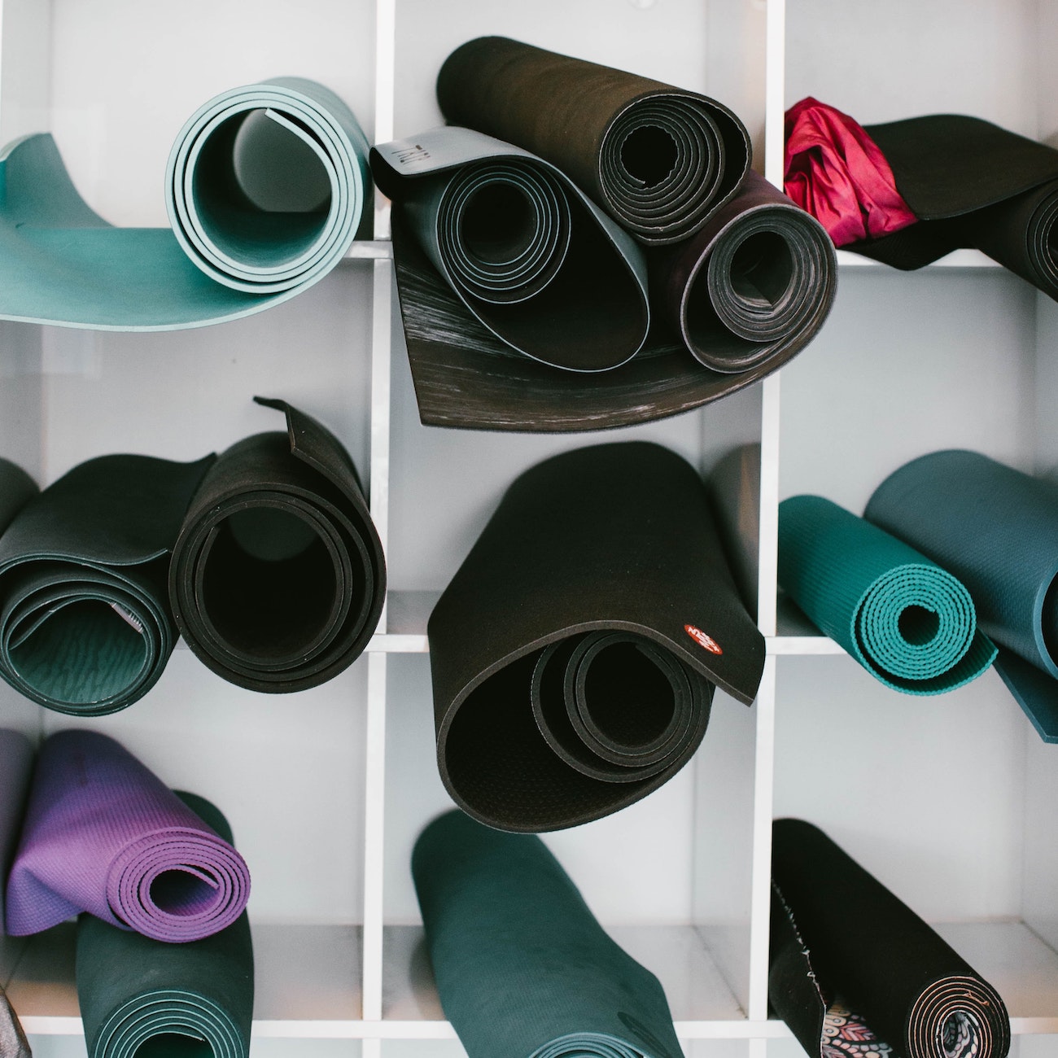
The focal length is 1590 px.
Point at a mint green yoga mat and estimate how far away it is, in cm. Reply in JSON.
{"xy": [880, 598], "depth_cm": 134.6}
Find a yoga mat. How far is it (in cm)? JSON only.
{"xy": [586, 641], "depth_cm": 124.1}
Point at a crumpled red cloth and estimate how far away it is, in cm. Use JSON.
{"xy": [840, 175], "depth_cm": 140.5}
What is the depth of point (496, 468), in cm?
161.3
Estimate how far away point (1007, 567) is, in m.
1.346
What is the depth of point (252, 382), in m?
1.583
